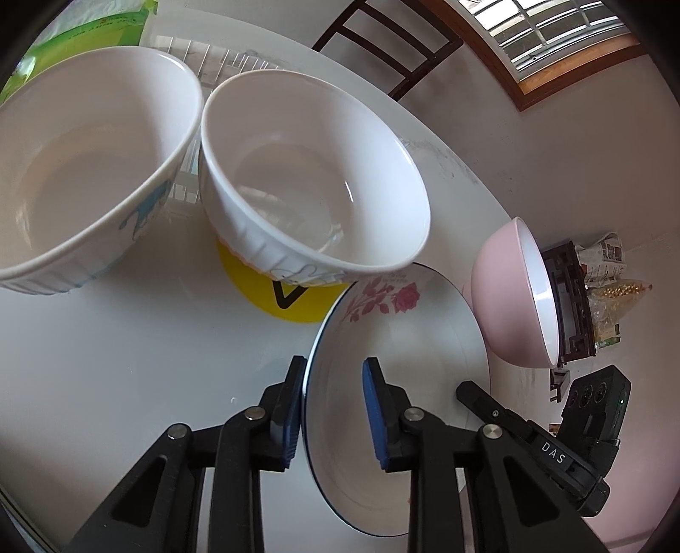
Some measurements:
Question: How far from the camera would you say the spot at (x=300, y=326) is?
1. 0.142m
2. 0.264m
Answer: 1.

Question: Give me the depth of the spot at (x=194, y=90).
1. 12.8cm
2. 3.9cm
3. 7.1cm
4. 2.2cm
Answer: 3.

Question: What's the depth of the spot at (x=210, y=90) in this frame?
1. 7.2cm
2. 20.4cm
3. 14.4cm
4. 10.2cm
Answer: 3.

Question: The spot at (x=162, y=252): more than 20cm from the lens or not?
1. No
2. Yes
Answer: 1.

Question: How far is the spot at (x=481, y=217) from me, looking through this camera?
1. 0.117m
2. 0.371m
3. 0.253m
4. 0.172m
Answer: 2.

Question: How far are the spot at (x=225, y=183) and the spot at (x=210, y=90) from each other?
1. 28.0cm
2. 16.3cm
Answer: 2.

